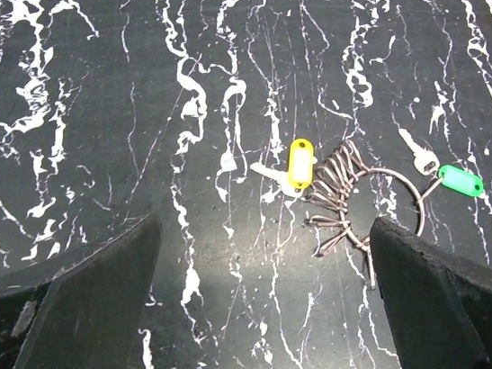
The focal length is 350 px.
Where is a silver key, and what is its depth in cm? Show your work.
Position in the image: (281, 176)
Edge pixels: (258, 162), (301, 195)
Apparent span = √((301 - 258)² + (195 - 162)²) = 54 px
True span ≈ 5.0 cm
Depth = focal length × true span / apparent span = 350 × 5.0 / 54 = 32.4 cm
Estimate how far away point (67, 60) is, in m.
0.321
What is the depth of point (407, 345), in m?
0.107
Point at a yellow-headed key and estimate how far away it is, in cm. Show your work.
Position in the image: (301, 161)
Edge pixels: (299, 189), (303, 139)
Apparent span = √((303 - 299)² + (189 - 139)²) = 50 px
True span ≈ 4.9 cm
Depth = focal length × true span / apparent span = 350 × 4.9 / 50 = 34.3 cm
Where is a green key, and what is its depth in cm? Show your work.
Position in the image: (457, 179)
Edge pixels: (438, 172), (483, 190)
Apparent span = √((483 - 438)² + (190 - 172)²) = 48 px
True span ≈ 5.0 cm
Depth = focal length × true span / apparent span = 350 × 5.0 / 48 = 36.5 cm
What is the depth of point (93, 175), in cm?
29.6
